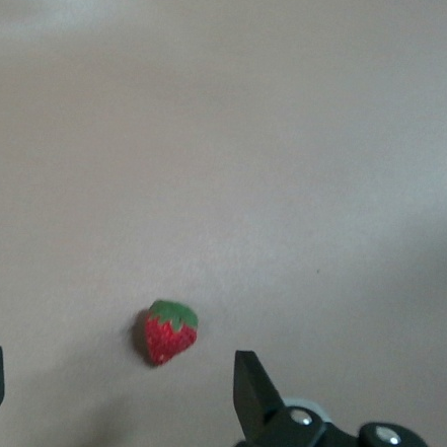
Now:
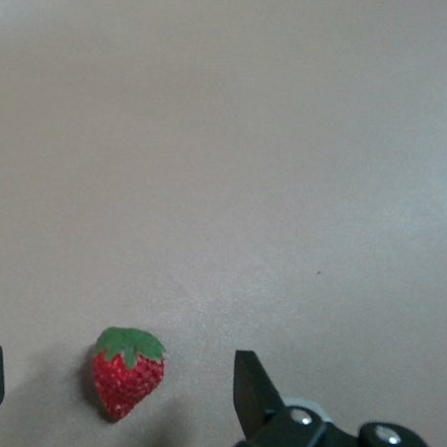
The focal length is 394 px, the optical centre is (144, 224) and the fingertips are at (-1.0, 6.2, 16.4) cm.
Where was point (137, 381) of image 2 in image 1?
[179, 341]
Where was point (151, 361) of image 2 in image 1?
[190, 328]
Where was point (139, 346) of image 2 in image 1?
[183, 317]
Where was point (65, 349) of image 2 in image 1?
[122, 311]
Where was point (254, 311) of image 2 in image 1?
[264, 297]
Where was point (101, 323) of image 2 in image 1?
[151, 295]
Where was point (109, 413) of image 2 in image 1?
[154, 360]
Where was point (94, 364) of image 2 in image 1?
[148, 326]
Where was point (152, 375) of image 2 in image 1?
[189, 338]
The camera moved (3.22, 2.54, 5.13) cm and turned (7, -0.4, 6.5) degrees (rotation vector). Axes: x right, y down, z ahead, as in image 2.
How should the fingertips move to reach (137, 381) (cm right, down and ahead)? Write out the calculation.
Match in image 1: (179, 341)
Lens distortion: small
With the camera's turn undone = (179, 341) rotated by (-7, 0.4, -6.5) degrees = (200, 390)
Parallax in x = 200 − 137 = 63 px
Pixels from centre = 200 − 144 = 56 px
Depth = (focal length × move right − pixels from centre × move ahead) ÷ parallax = (394 × 3.22 − 56 × 5.13) ÷ 63 = (1268.68 − 287.28) ÷ 63 = 981.4 ÷ 63 = 15.6 cm
Right of the camera = (x − centre x) × depth ÷ focal length = (137 − 144) × 15.6 ÷ 394 = -0.3 cm
Down from the camera = (y − centre y) × depth ÷ focal length = (381 − 224) × 15.6 ÷ 394 = 6.2 cm
From the fingertips = (right, down, depth) − fingertips = (-0.3, 6.2, 15.6) − (-1.0, 6.2, 16.4) = (0.7, 0.0, -0.8) cm
Is that point where the fingertips would close? yes
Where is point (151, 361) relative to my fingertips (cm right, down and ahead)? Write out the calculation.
Match in image 1: (190, 328)
Lens distortion: small
With the camera's turn undone = (190, 328) rotated by (-7, 0.4, -6.5) degrees = (209, 375)
Parallax in x = 209 − 151 = 58 px
Pixels from centre = 209 − 144 = 65 px
Depth = (focal length × move right − pixels from centre × move ahead) ÷ parallax = (394 × 3.22 − 65 × 5.13) ÷ 58 = (1268.68 − 333.45) ÷ 58 = 935.23 ÷ 58 = 16.1 cm
Right of the camera = (x − centre x) × depth ÷ focal length = (151 − 144) × 16.1 ÷ 394 = 0.3 cm
Down from the camera = (y − centre y) × depth ÷ focal length = (361 − 224) × 16.1 ÷ 394 = 5.6 cm
From the fingertips = (right, down, depth) − fingertips = (0.3, 5.6, 16.1) − (-1.0, 6.2, 16.4) = (1.3, -0.6, -0.3) cm
Is that point where the fingertips would close? yes
